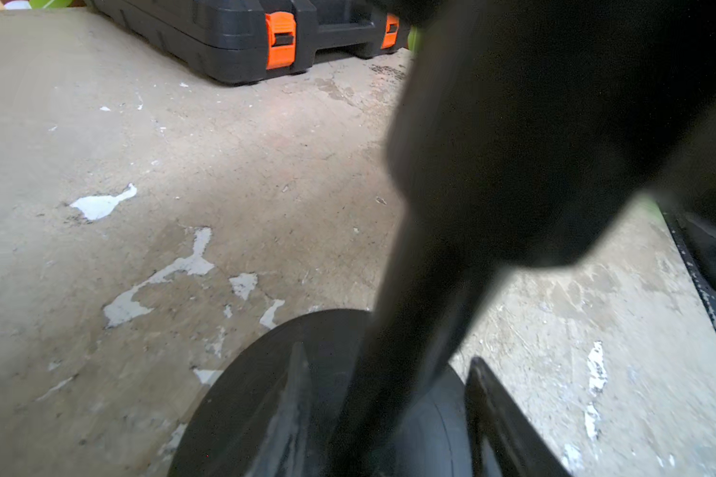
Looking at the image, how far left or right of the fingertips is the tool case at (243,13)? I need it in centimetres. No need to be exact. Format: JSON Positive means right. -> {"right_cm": -13}
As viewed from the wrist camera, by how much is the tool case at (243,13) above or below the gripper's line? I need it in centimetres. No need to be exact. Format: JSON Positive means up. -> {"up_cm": 9}
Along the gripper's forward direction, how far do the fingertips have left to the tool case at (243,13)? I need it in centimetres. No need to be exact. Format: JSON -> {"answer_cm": 27}
